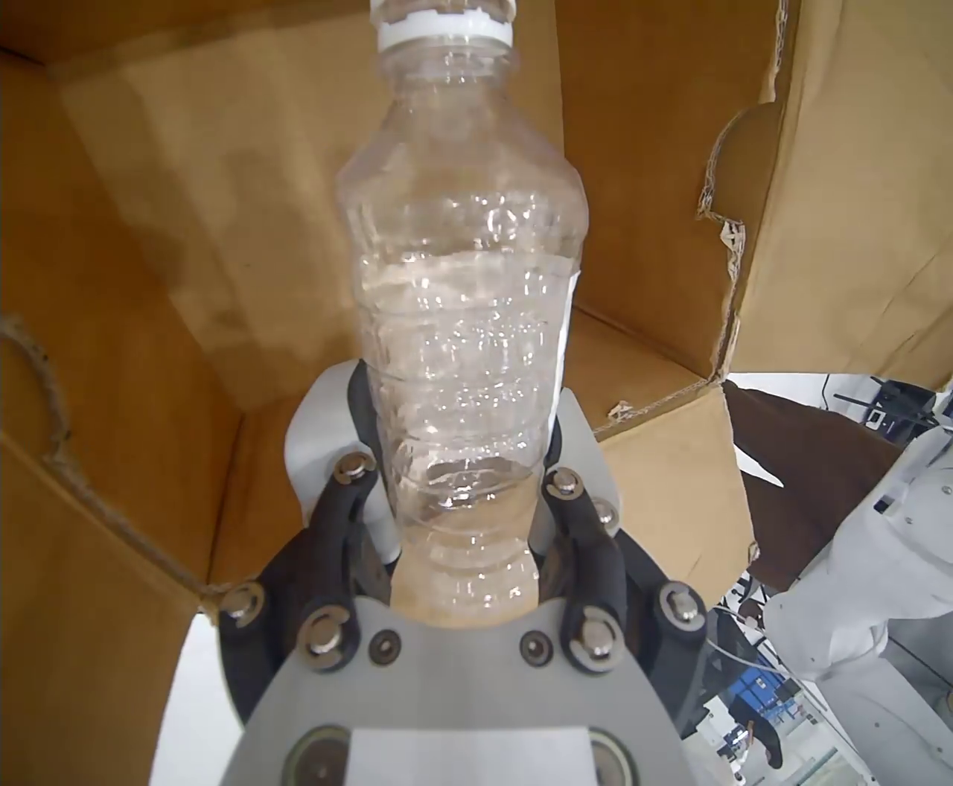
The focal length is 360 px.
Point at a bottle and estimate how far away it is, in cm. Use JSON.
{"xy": [467, 219], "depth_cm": 7.5}
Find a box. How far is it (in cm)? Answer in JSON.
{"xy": [176, 277], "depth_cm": 21.2}
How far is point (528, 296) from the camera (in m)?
0.08
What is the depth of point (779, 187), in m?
0.15
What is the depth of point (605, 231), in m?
0.25
